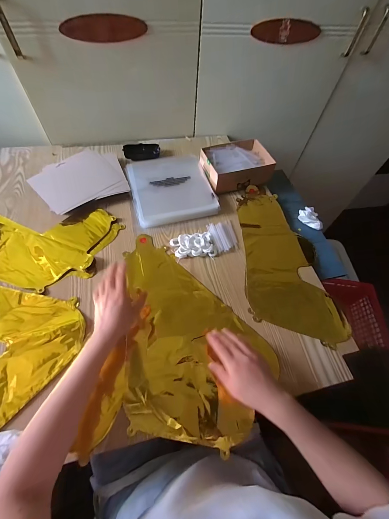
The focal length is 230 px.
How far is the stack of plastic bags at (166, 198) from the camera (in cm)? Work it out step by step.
Edges: (132, 197), (208, 181)
True size ≈ 21.8 cm
Size in pixels = sqrt((208 - 132)^2 + (197 - 181)^2) = 78 px
Depth = focal length * true size / size in pixels = 230 * 21.8 / 78 = 64.3 cm
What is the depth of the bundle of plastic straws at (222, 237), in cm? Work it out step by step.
Edges: (217, 222), (228, 251)
True size ≈ 7.8 cm
Size in pixels = sqrt((228 - 217)^2 + (251 - 222)^2) = 31 px
Depth = focal length * true size / size in pixels = 230 * 7.8 / 31 = 57.9 cm
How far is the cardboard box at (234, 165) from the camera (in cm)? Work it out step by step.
Edges: (204, 172), (272, 157)
True size ≈ 20.3 cm
Size in pixels = sqrt((272 - 204)^2 + (172 - 157)^2) = 70 px
Depth = focal length * true size / size in pixels = 230 * 20.3 / 70 = 66.7 cm
